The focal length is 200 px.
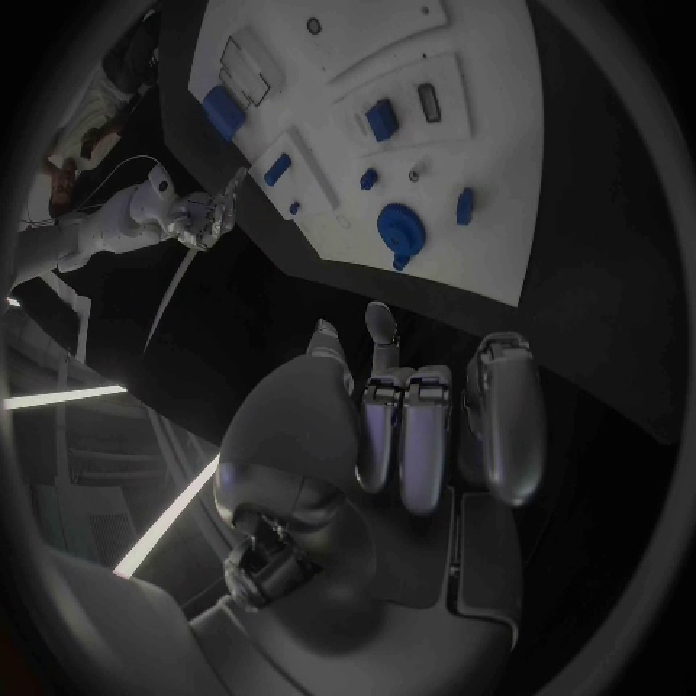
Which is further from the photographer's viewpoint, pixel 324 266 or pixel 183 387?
pixel 183 387

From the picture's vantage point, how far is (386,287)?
377 mm

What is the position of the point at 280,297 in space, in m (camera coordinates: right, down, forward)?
(-0.377, -0.218, 1.013)

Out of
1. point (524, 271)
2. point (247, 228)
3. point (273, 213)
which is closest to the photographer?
point (524, 271)

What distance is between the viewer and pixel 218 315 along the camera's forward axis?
2.906 ft

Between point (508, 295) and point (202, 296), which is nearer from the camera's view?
point (508, 295)

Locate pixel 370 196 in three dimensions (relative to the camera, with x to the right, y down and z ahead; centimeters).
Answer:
(2.3, -14.4, 20.8)

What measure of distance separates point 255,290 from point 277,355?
1.014 feet

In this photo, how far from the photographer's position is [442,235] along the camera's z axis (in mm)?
191

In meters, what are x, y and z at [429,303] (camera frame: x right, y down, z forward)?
(0.137, -0.062, 0.323)

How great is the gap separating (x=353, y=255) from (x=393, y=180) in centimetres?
17.8

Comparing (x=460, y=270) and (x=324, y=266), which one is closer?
(x=460, y=270)

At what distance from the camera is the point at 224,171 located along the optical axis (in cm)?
32.4

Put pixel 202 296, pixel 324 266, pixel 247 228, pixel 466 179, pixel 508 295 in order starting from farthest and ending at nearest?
1. pixel 202 296
2. pixel 247 228
3. pixel 324 266
4. pixel 508 295
5. pixel 466 179

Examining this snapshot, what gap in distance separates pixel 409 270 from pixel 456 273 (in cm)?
7.5

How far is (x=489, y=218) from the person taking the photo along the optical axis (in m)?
0.137

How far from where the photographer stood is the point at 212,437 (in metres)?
1.027

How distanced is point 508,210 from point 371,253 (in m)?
0.212

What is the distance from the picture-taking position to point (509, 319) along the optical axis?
21.2 cm

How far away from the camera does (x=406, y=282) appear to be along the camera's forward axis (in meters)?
0.318

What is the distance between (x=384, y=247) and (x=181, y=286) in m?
1.041

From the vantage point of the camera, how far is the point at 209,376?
3.066 feet

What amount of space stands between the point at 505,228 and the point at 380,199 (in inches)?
5.39
